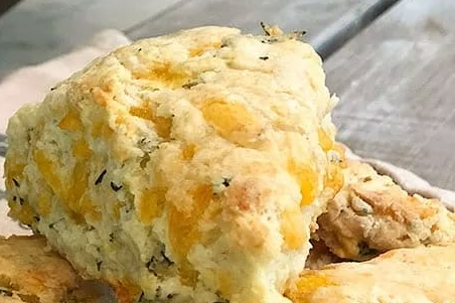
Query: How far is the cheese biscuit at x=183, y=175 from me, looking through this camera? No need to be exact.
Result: 33 centimetres.
